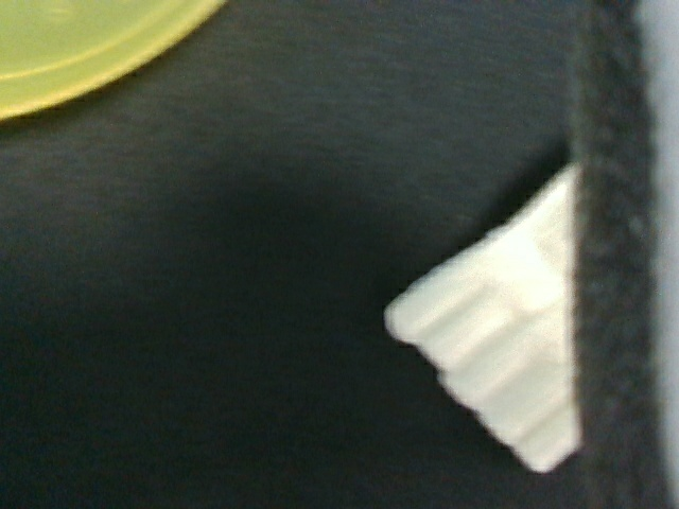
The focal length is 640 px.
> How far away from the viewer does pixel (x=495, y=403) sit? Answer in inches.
5.7 in, roughly.
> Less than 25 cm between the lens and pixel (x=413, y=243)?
yes
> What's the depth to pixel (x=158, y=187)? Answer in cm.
Looks like 14.9 cm.
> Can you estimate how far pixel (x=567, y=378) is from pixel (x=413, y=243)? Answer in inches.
It comes to 1.7 in.
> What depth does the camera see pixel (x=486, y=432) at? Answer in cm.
Somewhere near 14.9 cm.
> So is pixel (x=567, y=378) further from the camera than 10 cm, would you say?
yes
